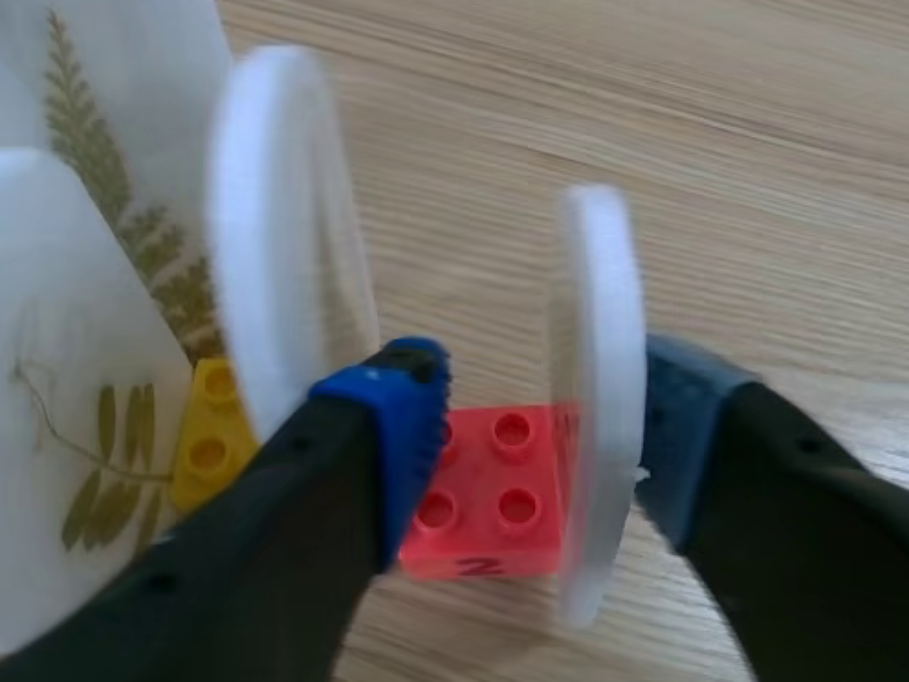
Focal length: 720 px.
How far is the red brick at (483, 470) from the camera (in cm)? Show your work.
True span ≈ 3.6 cm
Endpoints: (483, 407), (483, 574)
Apparent span = 574 - 407 = 167 px
Depth = focal length · true span / apparent span = 720 · 3.6 / 167 = 15.5 cm
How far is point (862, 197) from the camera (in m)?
0.229
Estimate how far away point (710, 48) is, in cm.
25.6
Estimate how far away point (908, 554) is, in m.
0.076
